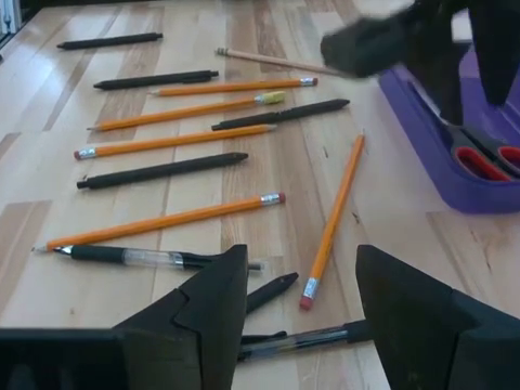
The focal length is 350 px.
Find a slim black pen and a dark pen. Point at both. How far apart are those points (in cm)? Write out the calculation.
Slim black pen: at (221, 160), depth ~ 30.4 cm
Dark pen: at (72, 44), depth ~ 48.0 cm
Gap in the image plane ~ 29.2 cm
Depth gap = 48.0 - 30.4 = 17.6 cm
Total distance = sqrt(gap in the image plane**2 + depth gap**2) = sqrt(29.2**2 + 17.6**2) = 34.1 cm
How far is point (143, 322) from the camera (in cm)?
6.0
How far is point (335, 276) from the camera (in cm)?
23.0
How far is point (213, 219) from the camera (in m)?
0.27
